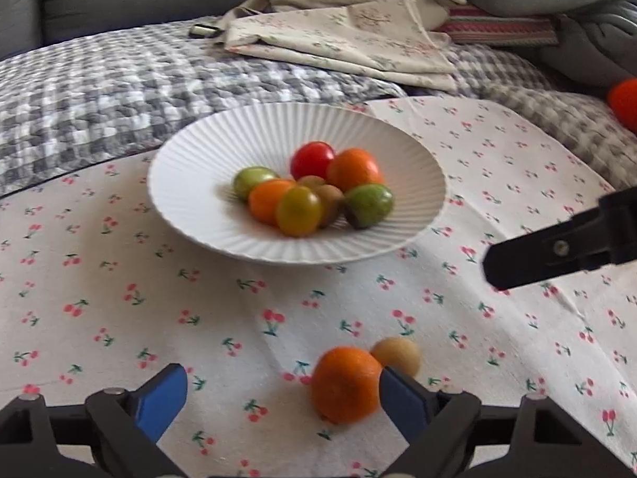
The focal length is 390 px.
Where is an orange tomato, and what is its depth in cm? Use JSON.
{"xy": [268, 198], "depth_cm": 25.0}
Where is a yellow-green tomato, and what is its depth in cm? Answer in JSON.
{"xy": [299, 210], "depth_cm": 23.3}
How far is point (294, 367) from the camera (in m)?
0.203
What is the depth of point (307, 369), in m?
0.202
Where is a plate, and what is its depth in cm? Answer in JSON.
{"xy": [420, 162], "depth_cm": 28.1}
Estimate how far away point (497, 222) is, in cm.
28.9
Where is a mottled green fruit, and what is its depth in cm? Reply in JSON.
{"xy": [370, 204], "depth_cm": 23.4}
